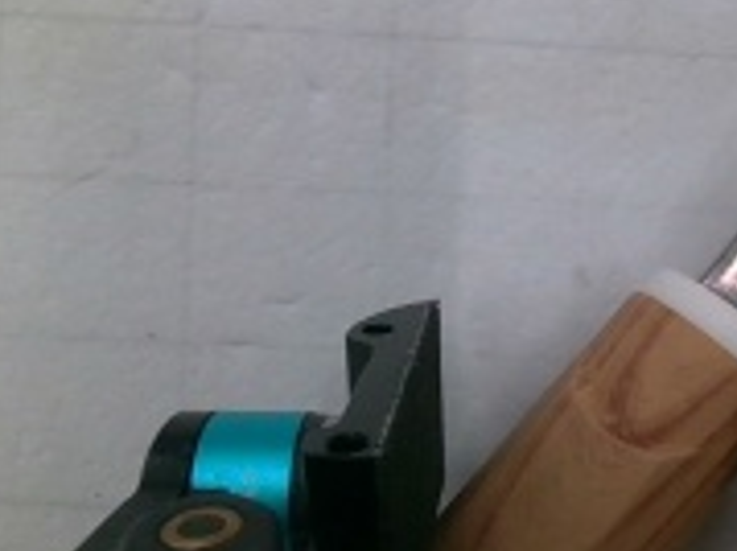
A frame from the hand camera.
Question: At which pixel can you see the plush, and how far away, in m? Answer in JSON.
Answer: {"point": null, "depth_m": null}

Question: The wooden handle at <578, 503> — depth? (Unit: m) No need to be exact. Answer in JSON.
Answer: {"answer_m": 0.09}

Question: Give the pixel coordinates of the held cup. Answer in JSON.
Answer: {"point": null}

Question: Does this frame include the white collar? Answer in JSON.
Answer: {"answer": true}

